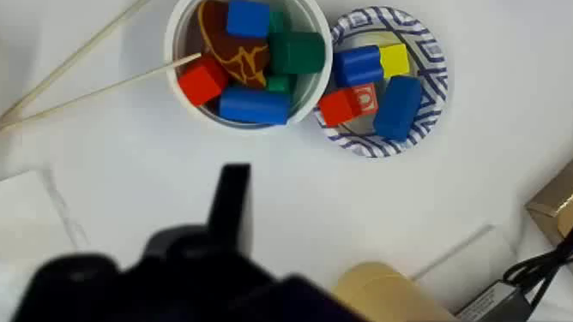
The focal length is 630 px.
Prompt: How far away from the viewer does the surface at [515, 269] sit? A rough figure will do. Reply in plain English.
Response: Around 27 inches.

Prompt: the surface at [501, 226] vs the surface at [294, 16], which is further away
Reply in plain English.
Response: Farther: the surface at [501, 226]

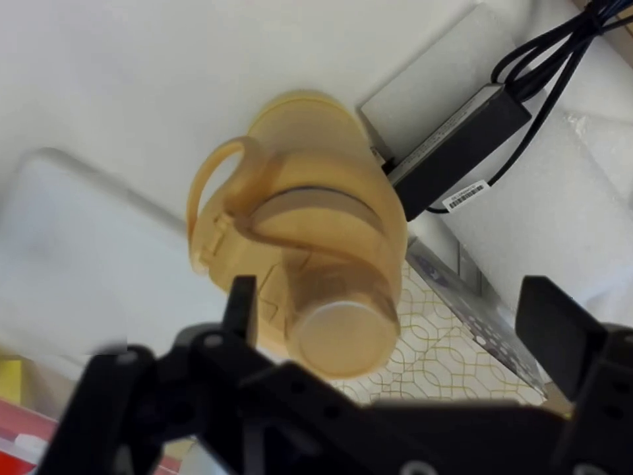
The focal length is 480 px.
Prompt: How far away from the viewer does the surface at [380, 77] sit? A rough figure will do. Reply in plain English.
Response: Around 15 inches.

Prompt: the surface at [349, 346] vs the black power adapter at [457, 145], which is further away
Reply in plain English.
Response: Farther: the black power adapter at [457, 145]

